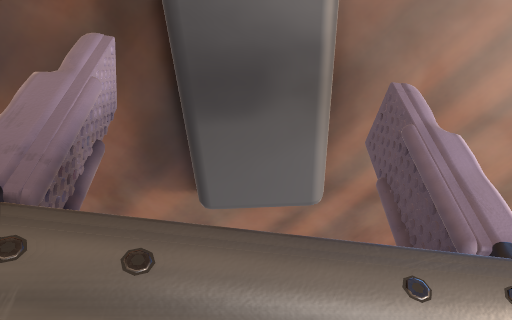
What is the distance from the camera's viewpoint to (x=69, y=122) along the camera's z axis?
0.099m

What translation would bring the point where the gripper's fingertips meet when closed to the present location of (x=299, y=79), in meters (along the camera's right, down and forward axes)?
(0.020, -0.011, 0.028)

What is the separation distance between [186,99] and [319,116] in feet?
0.199

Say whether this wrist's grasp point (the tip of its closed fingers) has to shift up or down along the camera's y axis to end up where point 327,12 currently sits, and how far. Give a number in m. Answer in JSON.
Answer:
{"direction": "up", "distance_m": 0.033}

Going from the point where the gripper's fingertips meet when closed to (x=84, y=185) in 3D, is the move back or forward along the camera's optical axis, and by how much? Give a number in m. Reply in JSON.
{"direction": "back", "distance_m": 0.036}

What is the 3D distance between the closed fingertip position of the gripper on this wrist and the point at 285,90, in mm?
35

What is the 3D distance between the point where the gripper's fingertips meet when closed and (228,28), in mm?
33

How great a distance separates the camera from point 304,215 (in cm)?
26.6

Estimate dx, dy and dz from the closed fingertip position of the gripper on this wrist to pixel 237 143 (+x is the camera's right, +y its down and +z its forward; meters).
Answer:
(-0.007, 0.016, 0.050)

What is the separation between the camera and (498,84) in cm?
20.8

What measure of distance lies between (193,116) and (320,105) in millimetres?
58

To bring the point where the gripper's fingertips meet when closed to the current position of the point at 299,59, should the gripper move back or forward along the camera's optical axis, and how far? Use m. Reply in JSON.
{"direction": "forward", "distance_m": 0.022}

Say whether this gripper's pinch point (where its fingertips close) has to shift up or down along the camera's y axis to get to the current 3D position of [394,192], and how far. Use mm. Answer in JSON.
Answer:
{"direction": "down", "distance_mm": 34}

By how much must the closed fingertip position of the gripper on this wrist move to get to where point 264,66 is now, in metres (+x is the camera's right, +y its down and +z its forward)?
(0.005, -0.015, 0.024)

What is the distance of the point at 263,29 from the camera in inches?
6.52

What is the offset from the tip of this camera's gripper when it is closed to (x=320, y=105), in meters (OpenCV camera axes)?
(0.031, -0.001, 0.037)

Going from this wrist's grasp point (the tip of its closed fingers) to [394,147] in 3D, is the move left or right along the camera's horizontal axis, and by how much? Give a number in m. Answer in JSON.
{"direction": "right", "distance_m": 0.047}

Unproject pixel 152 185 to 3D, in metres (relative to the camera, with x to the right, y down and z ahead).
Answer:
(-0.061, 0.015, 0.248)

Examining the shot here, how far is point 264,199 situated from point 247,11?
0.102 metres

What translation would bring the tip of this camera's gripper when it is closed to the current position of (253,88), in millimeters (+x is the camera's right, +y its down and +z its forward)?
(0, -7, 31)
